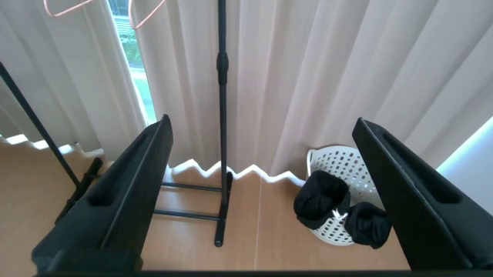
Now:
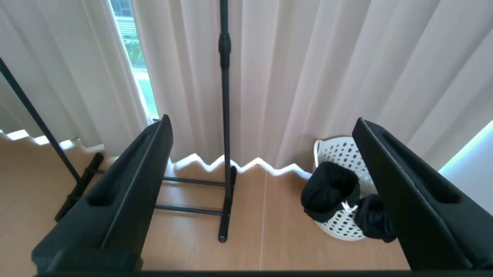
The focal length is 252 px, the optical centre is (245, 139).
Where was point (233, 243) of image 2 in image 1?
[229, 247]
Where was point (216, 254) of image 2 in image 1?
[212, 257]
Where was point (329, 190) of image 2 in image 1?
[321, 198]
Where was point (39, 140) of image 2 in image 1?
[38, 144]
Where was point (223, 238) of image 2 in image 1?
[219, 243]
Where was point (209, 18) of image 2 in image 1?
[207, 34]
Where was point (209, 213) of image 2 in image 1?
[206, 218]
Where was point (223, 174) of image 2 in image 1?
[219, 179]
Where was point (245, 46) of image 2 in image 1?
[242, 60]
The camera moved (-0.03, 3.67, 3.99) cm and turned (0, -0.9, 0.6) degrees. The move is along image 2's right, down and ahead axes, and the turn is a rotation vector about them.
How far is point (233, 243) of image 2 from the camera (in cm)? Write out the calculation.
Match in image 1: (229, 247)
Lens distortion: small
Without the rotation = (229, 247) rotated by (0, 0.9, -0.6) degrees = (234, 247)
Shift in y = 247 - 243 = 4 px, too small to triangulate
Depth ~ 111.1 cm
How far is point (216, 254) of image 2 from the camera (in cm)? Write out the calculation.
Match in image 1: (212, 257)
Lens distortion: small
Without the rotation = (212, 257) rotated by (0, 0.9, -0.6) degrees = (217, 257)
Shift in y = 257 - 254 = 3 px, too small to triangulate
Depth ~ 107.6 cm
